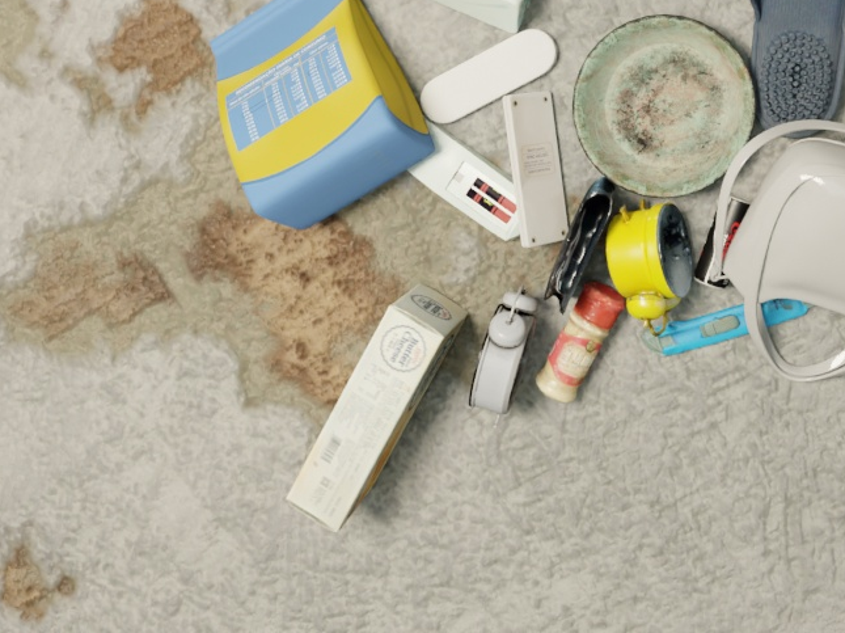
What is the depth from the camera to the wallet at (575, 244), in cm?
104.8
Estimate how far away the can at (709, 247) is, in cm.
105.0
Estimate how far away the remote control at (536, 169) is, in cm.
107.3
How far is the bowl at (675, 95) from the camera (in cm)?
104.9
